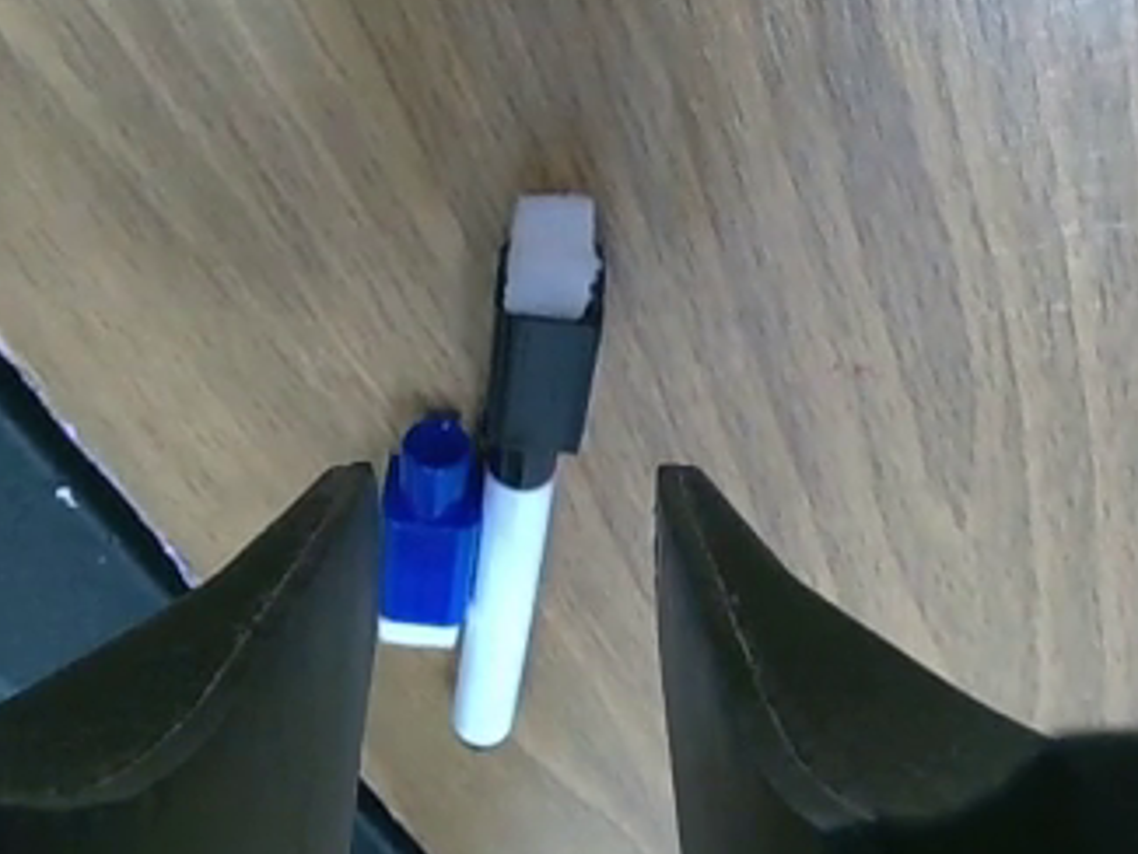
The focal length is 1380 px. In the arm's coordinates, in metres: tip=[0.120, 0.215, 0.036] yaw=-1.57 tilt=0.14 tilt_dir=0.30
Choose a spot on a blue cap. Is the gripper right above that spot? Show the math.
Blue cap: at (432, 491)
Where the gripper would land: (522, 399)
Offset right in the image: about -0.013 m
Offset up in the image: about -0.021 m
Image right, in the arm's axes = (cos(yaw), sin(yaw)) = (cos(-1.57), sin(-1.57)) = (0.001, -1.000)
Image up, in the arm's axes = (-sin(yaw), cos(yaw)) = (1.000, 0.001)
Move = offset right * image right + offset up * image up = -0.013 * (0.001, -1.000) + (-0.021) * (1.000, 0.001) = (-0.021, 0.013) m
Target = tip + move = (0.120, 0.215) + (-0.021, 0.013) = (0.099, 0.228) m
Distance to move = sqrt((-0.021)^2 + 0.013^2) = 0.025 m
Lined up (within 0.02 m)? 0.025 >= 0.02, so no
